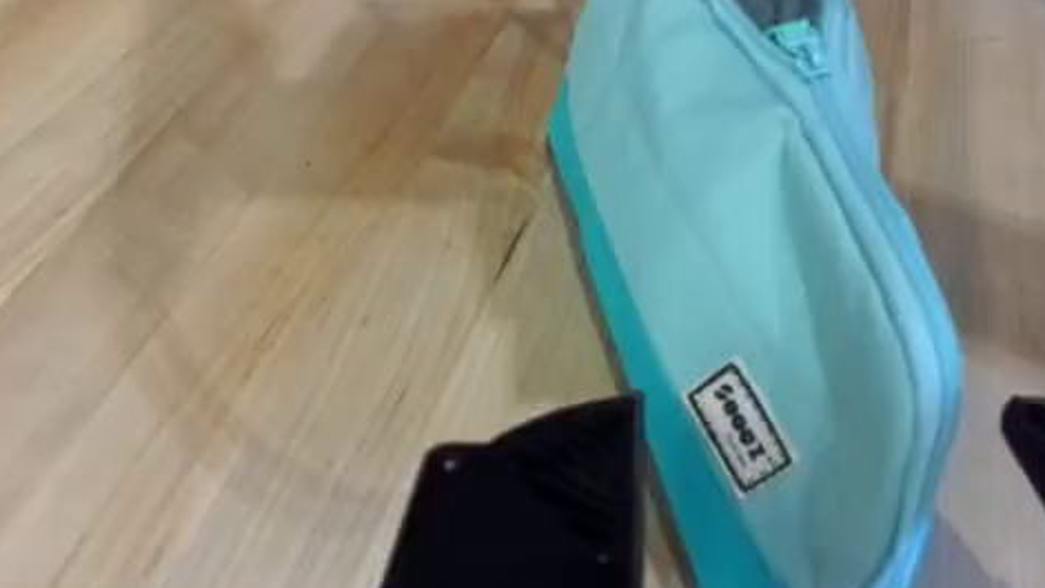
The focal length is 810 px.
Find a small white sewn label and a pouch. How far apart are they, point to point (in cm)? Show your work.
Small white sewn label: pixel (739, 429), depth ≈ 21.7 cm
Pouch: pixel (773, 320), depth ≈ 21.6 cm
Gap across the image ≈ 3.0 cm
Depth gap = 21.7 − 21.6 = 0.1 cm
Distance = √(gap across the image² + depth gap²) = √(3.0² + 0.1²) = 3.0 cm
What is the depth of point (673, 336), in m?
0.23
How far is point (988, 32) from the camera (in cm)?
42.1
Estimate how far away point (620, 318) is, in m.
0.26
